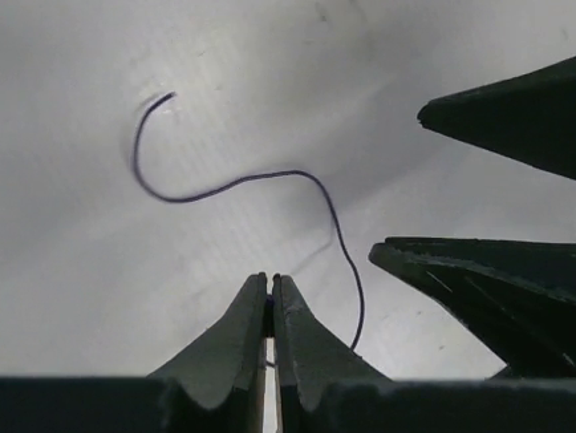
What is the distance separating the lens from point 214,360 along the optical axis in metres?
0.085

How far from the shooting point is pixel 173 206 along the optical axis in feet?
0.745

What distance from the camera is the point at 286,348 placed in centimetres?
9.1

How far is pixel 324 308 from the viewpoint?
0.266 metres

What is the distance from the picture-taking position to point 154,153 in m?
0.219

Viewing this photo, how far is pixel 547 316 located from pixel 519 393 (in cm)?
12.8

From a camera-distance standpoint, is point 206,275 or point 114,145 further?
point 206,275

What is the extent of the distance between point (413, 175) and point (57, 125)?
168 mm

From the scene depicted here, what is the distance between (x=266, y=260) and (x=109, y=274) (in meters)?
0.072

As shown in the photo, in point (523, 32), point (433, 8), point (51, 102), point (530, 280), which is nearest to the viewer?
point (530, 280)

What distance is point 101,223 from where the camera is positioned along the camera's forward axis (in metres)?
0.218

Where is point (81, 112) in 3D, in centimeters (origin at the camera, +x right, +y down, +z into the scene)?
(-8.2, -4.1, 20.6)

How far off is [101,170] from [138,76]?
0.041m

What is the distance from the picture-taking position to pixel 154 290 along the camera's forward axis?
23.2cm

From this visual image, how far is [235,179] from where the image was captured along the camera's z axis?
0.235 m

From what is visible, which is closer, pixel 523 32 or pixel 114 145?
pixel 114 145

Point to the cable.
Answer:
(247, 178)

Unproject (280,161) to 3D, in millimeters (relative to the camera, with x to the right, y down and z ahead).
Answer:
(-3, -25, 240)
